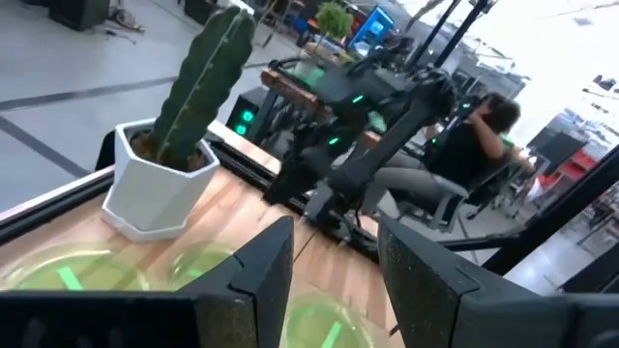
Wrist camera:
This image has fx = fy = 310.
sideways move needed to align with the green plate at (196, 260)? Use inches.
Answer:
Left: 7.6 in
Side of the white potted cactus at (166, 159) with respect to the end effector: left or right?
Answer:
Left
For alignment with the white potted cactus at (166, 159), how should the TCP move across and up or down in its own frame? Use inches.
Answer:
Left: 8.4 in; down: 2.8 in
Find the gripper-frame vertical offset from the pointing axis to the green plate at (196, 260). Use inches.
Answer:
Down: 9.3 in
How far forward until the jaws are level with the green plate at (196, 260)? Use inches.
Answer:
12.6 in
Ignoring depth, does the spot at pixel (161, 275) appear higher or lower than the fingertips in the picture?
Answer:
Lower
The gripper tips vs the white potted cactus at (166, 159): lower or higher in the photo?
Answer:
Lower
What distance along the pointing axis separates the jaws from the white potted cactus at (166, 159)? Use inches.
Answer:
12.6 in
